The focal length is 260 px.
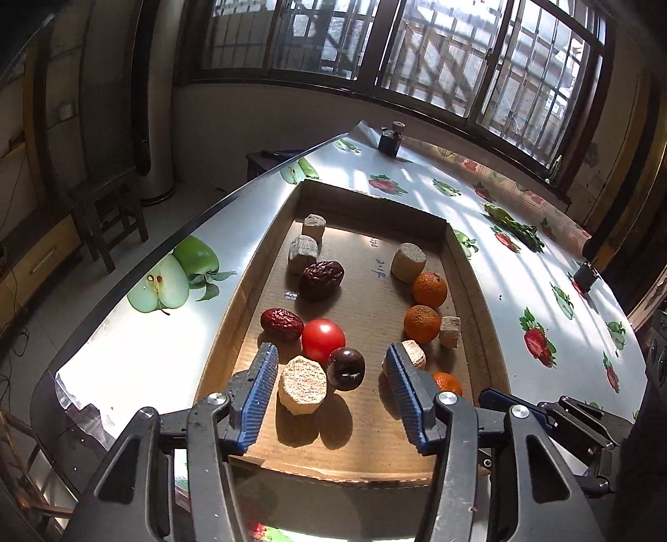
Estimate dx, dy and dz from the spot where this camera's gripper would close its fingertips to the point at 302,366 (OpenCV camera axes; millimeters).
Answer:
(-18, 16, 16)

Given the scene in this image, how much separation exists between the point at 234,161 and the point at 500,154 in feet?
5.205

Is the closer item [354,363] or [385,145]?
[354,363]

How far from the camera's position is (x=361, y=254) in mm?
270

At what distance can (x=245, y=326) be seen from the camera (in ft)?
0.579

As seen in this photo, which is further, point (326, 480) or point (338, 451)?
point (338, 451)

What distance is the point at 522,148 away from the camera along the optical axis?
1015 mm

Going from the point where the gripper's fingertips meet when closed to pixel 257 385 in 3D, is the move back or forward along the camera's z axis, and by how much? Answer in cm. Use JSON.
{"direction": "back", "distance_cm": 4.1}

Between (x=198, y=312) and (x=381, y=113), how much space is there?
51.12 inches

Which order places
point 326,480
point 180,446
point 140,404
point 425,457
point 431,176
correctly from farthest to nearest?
point 431,176
point 425,457
point 140,404
point 326,480
point 180,446

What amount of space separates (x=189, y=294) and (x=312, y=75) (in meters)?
1.523

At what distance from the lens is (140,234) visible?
1.172 m

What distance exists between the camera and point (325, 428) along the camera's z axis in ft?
0.467

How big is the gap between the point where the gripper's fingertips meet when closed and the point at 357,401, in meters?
0.057

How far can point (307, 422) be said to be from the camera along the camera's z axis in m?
0.143

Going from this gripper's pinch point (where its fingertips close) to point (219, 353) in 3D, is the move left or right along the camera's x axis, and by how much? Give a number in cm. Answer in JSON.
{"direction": "left", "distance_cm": 6.5}

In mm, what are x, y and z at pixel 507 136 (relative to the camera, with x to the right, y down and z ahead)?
(977, -812, 1015)

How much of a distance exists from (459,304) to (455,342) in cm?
6.9

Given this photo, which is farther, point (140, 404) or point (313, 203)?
point (313, 203)

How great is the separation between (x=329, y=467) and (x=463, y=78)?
63.03 inches

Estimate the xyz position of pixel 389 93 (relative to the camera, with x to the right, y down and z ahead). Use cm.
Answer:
(31.1, -102.5, 109.9)

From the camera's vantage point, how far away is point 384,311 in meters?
0.221

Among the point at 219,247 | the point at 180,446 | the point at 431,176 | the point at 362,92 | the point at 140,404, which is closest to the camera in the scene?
the point at 180,446

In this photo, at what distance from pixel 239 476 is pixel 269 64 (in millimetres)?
1768

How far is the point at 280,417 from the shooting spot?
14.2 centimetres

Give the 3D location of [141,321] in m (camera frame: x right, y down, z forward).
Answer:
(-0.141, 0.030, 0.149)

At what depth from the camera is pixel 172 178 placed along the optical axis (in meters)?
1.518
